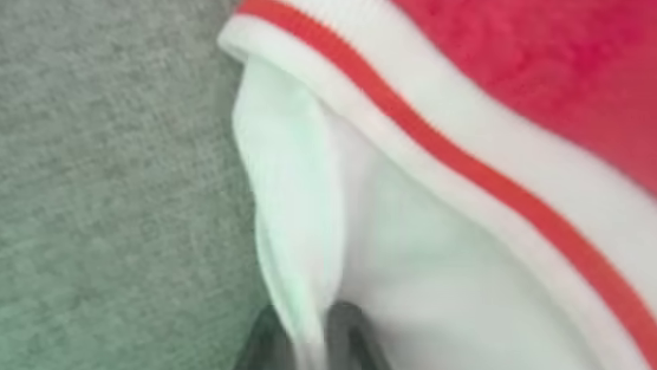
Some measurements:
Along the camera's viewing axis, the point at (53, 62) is 9.2 centimeters out.
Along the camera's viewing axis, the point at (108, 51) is 9.5 centimeters out.
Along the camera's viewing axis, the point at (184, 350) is 9.5 centimeters out.
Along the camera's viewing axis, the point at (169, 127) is 9.7 centimeters out.
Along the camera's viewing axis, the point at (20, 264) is 8.7 centimeters out.
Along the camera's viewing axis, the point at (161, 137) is 9.7 centimeters out.
